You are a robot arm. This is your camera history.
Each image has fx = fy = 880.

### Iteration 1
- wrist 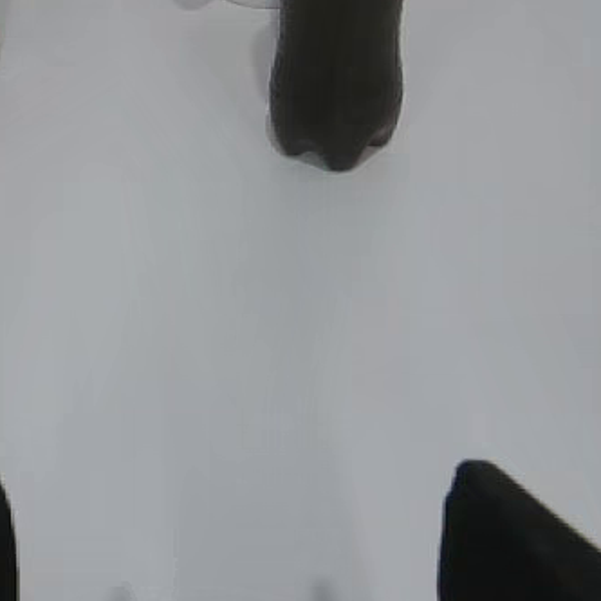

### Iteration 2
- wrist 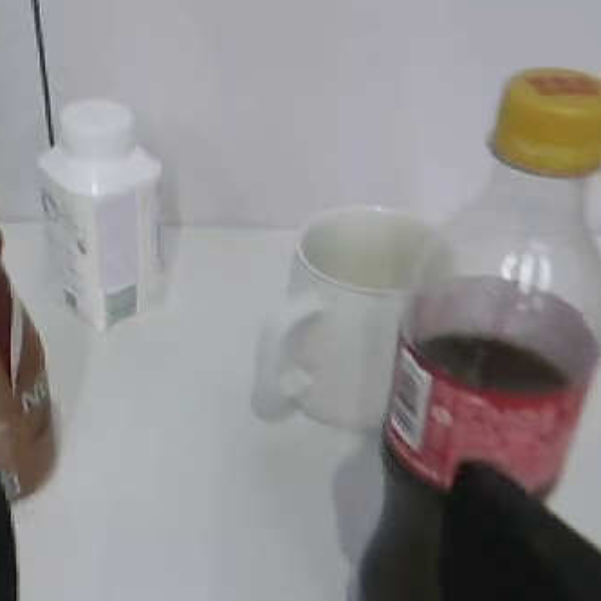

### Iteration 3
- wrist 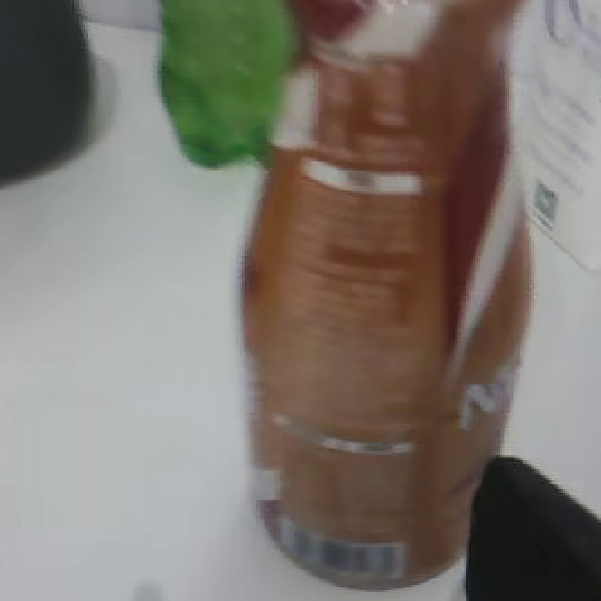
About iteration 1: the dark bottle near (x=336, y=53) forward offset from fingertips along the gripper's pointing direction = 26 cm
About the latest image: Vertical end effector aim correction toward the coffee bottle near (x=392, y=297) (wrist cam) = up
